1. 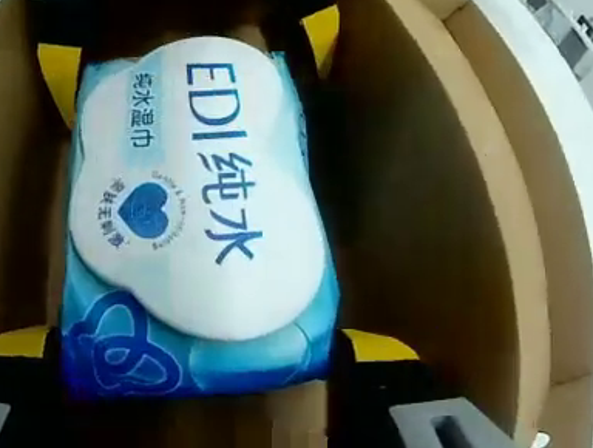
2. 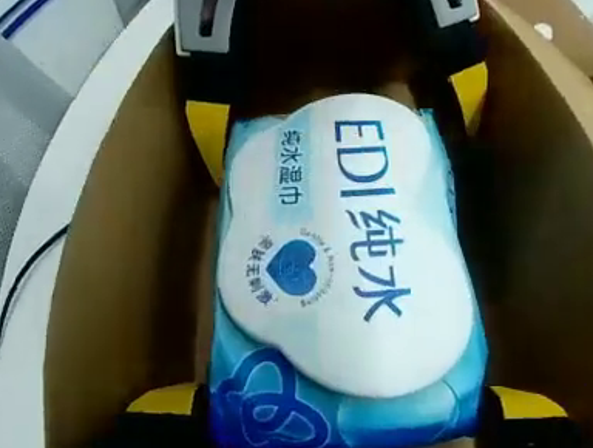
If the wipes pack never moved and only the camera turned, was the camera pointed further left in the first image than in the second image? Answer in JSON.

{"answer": "no"}

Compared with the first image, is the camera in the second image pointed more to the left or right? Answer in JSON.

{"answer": "left"}

